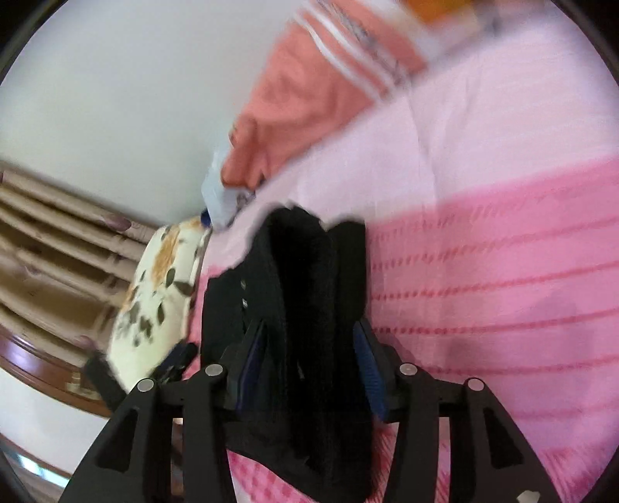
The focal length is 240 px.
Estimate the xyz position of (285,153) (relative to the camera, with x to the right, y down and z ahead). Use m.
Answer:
(-0.032, -0.158, 0.315)

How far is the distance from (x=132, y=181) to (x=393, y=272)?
86.3 cm

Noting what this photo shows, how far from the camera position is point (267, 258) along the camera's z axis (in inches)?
5.31

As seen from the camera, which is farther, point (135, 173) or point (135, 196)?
point (135, 196)

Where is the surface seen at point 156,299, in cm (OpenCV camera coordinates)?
(-39.6, 9.5, 53.0)

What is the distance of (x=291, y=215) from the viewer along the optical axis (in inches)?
5.84

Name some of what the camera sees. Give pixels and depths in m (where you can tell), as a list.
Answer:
- pants (309,295)
- pale pink sheet (464,128): 0.114 m

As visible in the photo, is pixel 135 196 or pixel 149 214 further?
pixel 149 214

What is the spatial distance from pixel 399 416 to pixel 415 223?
10.7 cm

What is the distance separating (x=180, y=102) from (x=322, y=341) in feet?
1.74

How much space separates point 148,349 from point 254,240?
22.57 inches

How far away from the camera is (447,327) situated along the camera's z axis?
0.320ft

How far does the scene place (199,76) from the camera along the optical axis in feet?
1.01

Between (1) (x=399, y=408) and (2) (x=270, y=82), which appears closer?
(1) (x=399, y=408)

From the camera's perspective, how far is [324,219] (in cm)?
21.1

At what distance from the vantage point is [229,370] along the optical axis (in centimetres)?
8.0

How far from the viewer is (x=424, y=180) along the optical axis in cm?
13.4

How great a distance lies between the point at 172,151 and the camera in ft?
1.67
